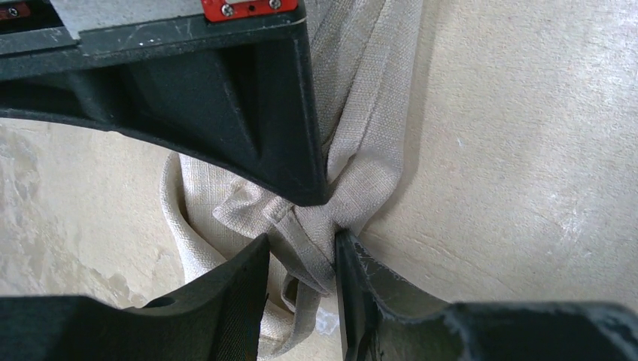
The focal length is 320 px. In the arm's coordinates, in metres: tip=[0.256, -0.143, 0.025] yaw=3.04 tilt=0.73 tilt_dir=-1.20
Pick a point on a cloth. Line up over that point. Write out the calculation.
Cloth: at (220, 210)
Where the gripper would land: (306, 238)
Offset right in the image ≈ -0.037 m
Offset up in the image ≈ 0.013 m
Image right, in the arm's axes = (cos(yaw), sin(yaw)) = (cos(3.04), sin(3.04)) = (-0.995, 0.101)
Image up, in the arm's axes = (-sin(yaw), cos(yaw)) = (-0.101, -0.995)
Move = offset right × image right + offset up × image up = -0.037 × (-0.995, 0.101) + 0.013 × (-0.101, -0.995) = (0.036, -0.017) m
New position = tip + move = (0.256, -0.143) + (0.036, -0.017) = (0.292, -0.160) m
Length of the move = √(0.036² + (-0.017)²) = 0.040 m
Lined up already (within 0.02 m)? 0.040 ≥ 0.02, so no
